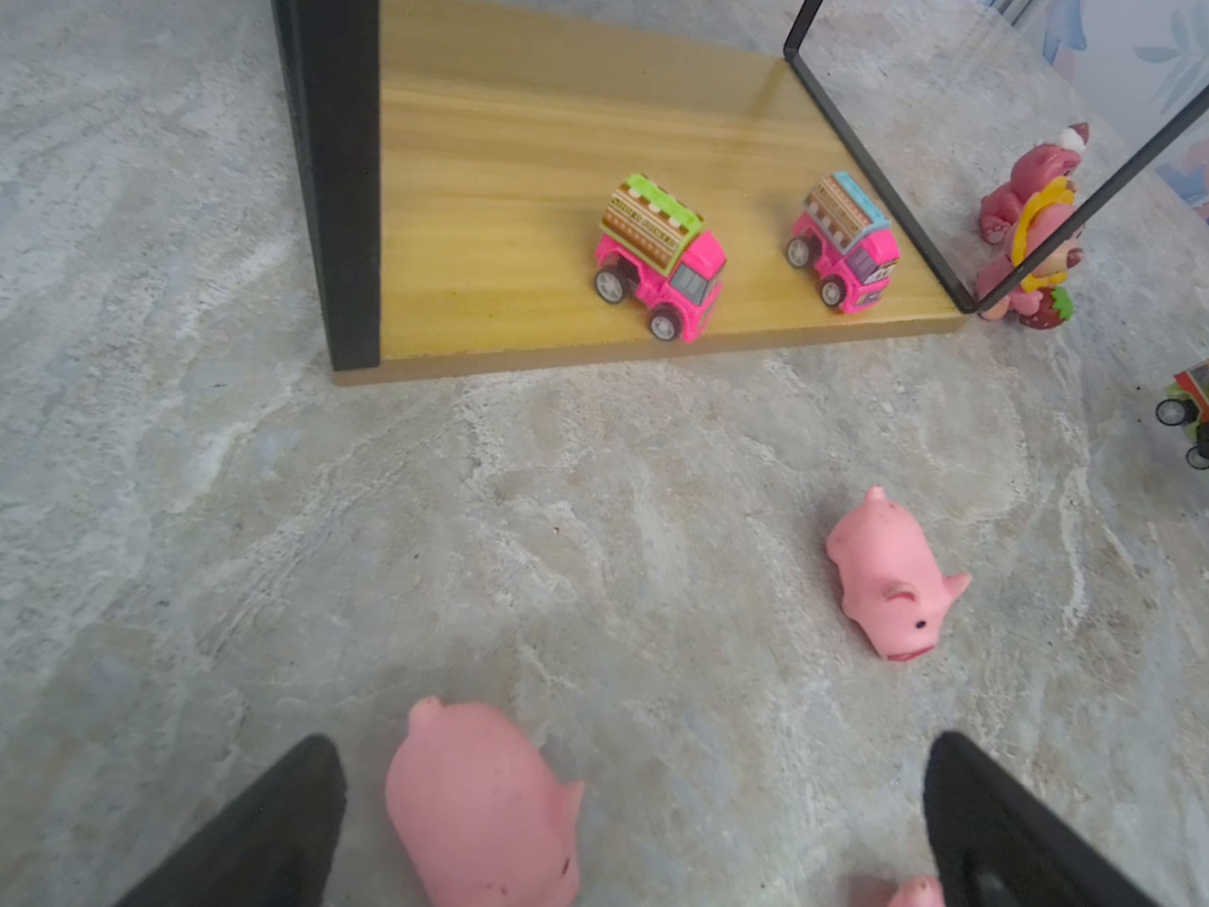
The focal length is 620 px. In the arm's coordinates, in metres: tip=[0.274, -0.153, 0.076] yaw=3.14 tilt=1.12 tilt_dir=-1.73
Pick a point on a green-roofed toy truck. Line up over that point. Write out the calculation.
Green-roofed toy truck: pixel (660, 259)
Going straight down, the gripper lands at: (562, 802)
Gap right in the picture ≈ 0.022 m
Gap up in the picture ≈ 0.148 m
Picture right, in the arm's axes = (cos(yaw), sin(yaw)) = (cos(3.14), sin(3.14)) = (-1.000, 0.002)
Picture up, in the arm's axes = (-sin(yaw), cos(yaw)) = (-0.002, -1.000)
Move = gap right * picture right + gap up * picture up = 0.022 * (-1.000, 0.002) + 0.148 * (-0.002, -1.000) = (-0.022, -0.148) m
New position = tip + move = (0.274, -0.153) + (-0.022, -0.148) = (0.252, -0.301) m
Length of the move = sqrt((-0.022)^2 + (-0.148)^2) = 0.150 m
Lined up before the move (within 0.02 m)? 0.150 >= 0.02, so no
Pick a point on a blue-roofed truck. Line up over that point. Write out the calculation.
Blue-roofed truck: pixel (845, 245)
Going straight down, the gripper lands at: (562, 802)
Gap right in the picture ≈ 0.106 m
Gap up in the picture ≈ 0.189 m
Picture right, in the arm's axes = (cos(yaw), sin(yaw)) = (cos(3.14), sin(3.14)) = (-1.000, 0.002)
Picture up, in the arm's axes = (-sin(yaw), cos(yaw)) = (-0.002, -1.000)
Move = gap right * picture right + gap up * picture up = 0.106 * (-1.000, 0.002) + 0.189 * (-0.002, -1.000) = (-0.106, -0.189) m
New position = tip + move = (0.274, -0.153) + (-0.106, -0.189) = (0.168, -0.342) m
Length of the move = sqrt((-0.106)^2 + (-0.189)^2) = 0.217 m
Lined up before the move (within 0.02 m)? 0.217 >= 0.02, so no
